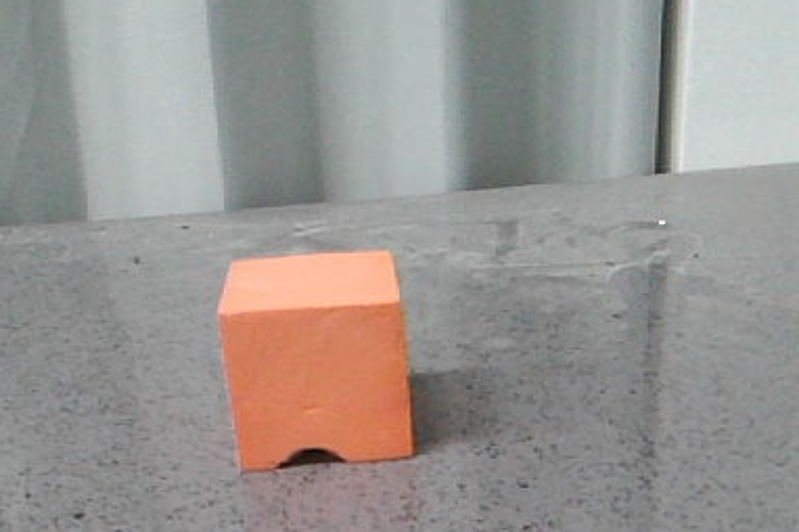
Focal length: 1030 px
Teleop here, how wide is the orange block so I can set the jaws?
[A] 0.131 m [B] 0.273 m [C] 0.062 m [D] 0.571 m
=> [C]
